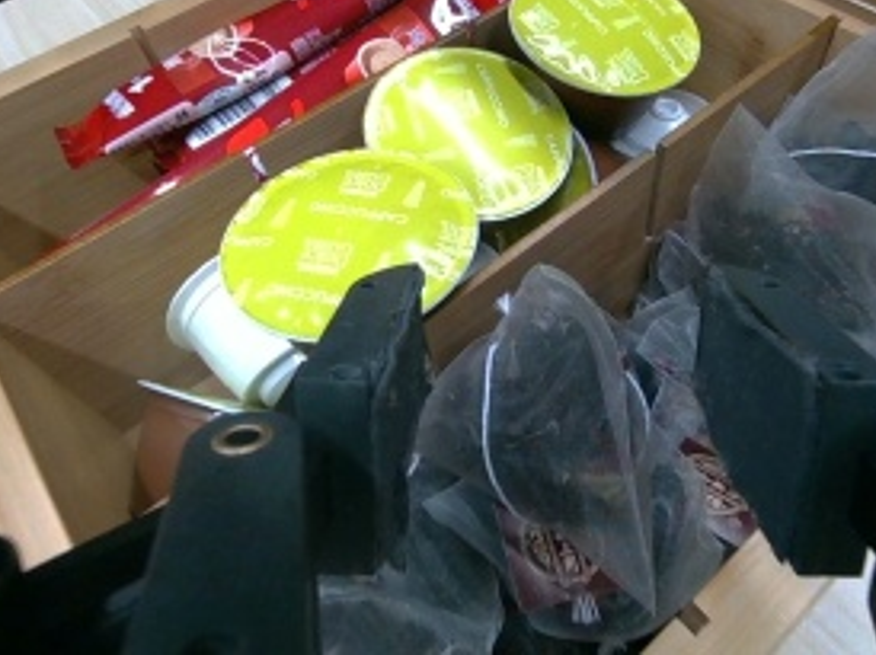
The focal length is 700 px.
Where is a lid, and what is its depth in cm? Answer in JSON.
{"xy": [362, 212], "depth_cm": 14.5}
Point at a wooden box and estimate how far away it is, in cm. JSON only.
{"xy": [33, 314], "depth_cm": 15.6}
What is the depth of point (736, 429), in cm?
8.3
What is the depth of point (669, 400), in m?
0.160
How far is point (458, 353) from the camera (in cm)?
14.6
